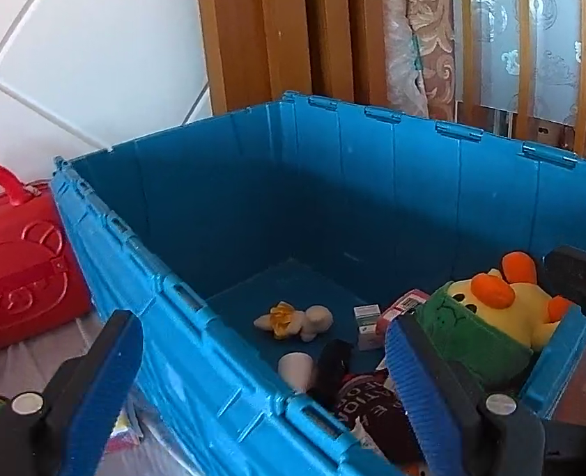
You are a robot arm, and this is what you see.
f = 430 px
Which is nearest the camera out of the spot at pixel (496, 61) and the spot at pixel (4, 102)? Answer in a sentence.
The spot at pixel (4, 102) sits closer.
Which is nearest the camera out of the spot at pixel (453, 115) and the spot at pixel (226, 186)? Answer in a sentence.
The spot at pixel (226, 186) sits closer.
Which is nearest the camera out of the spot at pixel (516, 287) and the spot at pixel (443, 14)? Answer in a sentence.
The spot at pixel (516, 287) sits closer.
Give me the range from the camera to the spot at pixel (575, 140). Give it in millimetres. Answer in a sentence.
I'd say 1090mm.
